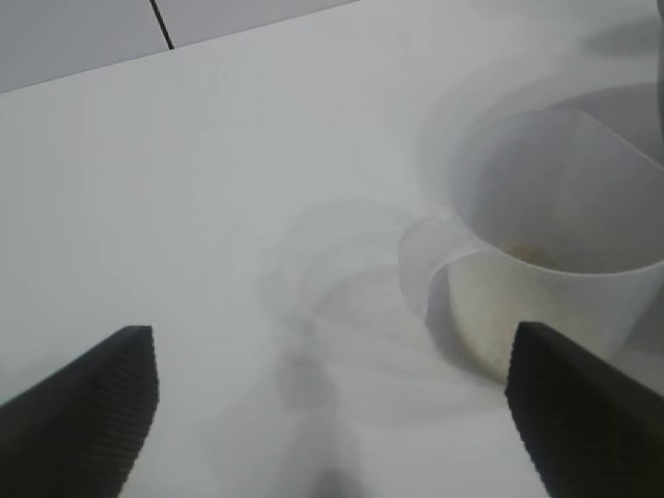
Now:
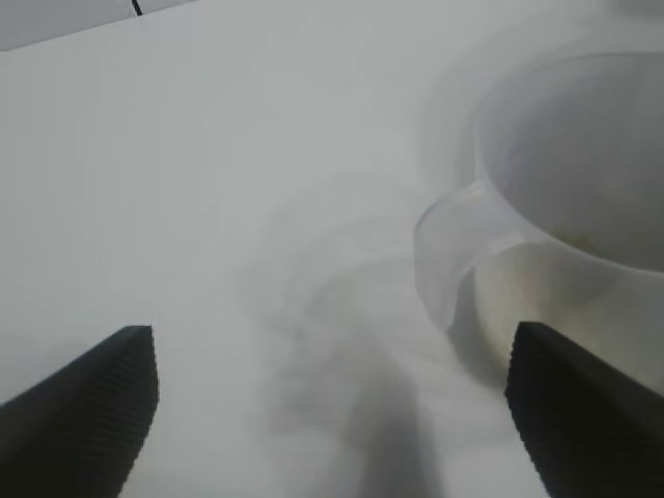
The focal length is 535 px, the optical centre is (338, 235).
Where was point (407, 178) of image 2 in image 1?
[395, 202]
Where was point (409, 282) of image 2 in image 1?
[396, 287]
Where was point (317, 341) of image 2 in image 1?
[321, 335]
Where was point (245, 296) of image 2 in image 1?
[261, 299]
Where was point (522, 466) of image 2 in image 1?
[485, 429]
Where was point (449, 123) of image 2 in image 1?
[432, 155]
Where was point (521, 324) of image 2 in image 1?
on the gripper
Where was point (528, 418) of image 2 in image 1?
on the gripper
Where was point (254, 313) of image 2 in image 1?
[269, 313]
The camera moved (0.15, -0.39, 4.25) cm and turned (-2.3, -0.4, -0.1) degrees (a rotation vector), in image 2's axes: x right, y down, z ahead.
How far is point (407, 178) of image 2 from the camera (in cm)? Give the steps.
Match in image 1: (395, 202)
Lens distortion: small
With the camera's turn undone = (395, 202) rotated by (2.3, 0.4, 0.1) degrees = (399, 180)
Disparity in x = 399 - 407 = -8 px, too small to triangulate
Estimated depth ~ 23.2 cm
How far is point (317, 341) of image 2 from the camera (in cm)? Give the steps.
Match in image 1: (321, 335)
Lens distortion: small
With the camera's turn undone = (321, 335) rotated by (2.3, 0.4, 0.1) degrees = (325, 313)
Disparity in y = 313 - 341 = -28 px
Pixels from centre = 313 - 235 = 78 px
Depth = (focal length * move down - pixels from centre * move ahead) / disparity = (535 * (-0.39) - 78 * 4.25) / (-28) = (-208.65 - 331.5) / (-28) = -540.15 / (-28) = 19.3 cm
